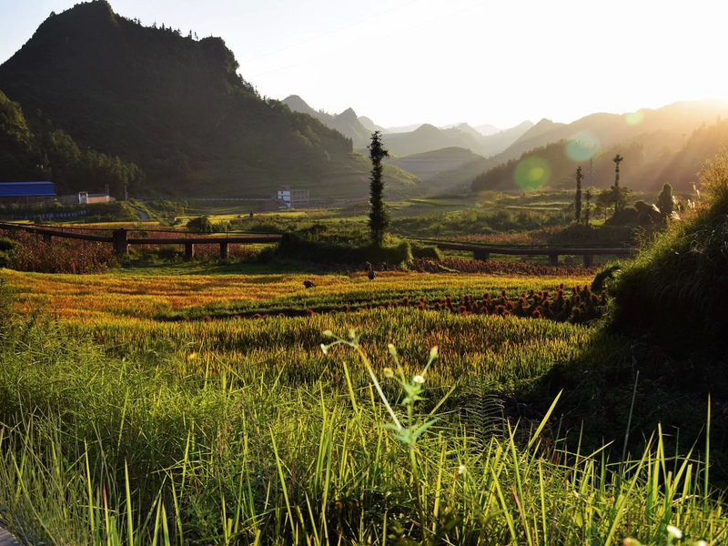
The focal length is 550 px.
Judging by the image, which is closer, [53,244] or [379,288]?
[379,288]

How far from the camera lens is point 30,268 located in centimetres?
1601

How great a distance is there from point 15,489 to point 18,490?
1.41 ft

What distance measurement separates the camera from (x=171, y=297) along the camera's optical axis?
11.8 meters

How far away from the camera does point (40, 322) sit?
5468 mm

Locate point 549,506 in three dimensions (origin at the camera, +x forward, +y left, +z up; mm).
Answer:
(2165, -727, -918)

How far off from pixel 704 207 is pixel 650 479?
563cm

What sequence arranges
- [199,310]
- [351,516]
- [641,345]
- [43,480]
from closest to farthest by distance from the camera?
[351,516] < [43,480] < [641,345] < [199,310]

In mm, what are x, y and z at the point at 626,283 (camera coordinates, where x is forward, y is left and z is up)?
(6937, -3294, -132)

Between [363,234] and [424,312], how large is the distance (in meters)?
13.7

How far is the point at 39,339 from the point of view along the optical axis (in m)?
4.69

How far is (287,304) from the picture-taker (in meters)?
10.4

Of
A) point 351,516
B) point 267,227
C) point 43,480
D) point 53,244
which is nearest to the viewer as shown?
point 351,516

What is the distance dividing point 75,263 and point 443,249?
51.8ft

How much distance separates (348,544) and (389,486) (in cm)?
27

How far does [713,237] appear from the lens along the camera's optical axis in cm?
576

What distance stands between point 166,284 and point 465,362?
34.2ft

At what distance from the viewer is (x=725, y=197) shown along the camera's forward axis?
6.18 m

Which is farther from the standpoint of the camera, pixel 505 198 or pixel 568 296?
pixel 505 198

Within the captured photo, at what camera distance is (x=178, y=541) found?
88.6 inches

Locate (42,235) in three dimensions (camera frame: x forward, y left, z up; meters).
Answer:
(20.10, 11.99, 1.41)

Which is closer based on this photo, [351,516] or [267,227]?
[351,516]

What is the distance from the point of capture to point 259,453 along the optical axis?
2.40m
